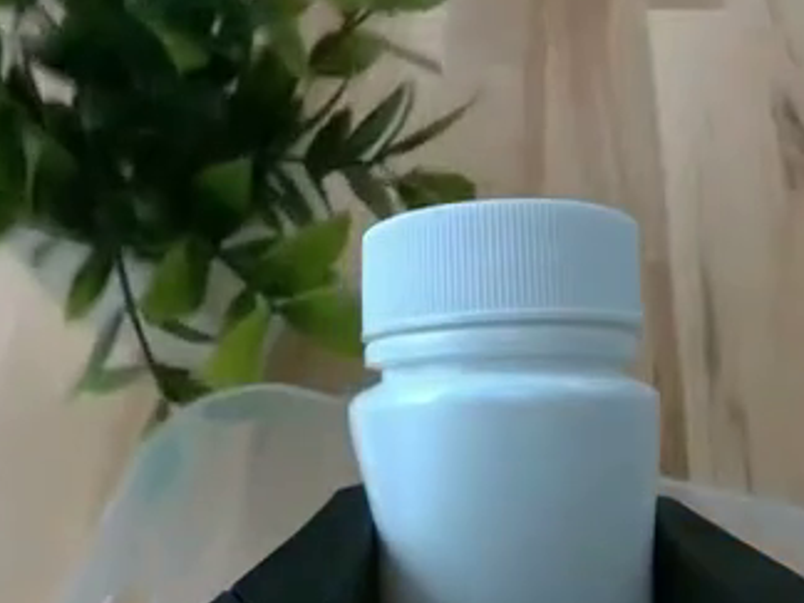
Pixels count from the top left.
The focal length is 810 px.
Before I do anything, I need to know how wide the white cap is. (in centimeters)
1.3 cm.
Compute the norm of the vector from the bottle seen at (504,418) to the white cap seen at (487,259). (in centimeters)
1.8 cm.
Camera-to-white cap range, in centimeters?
9.0 cm.
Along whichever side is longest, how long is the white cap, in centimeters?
3.3 cm.
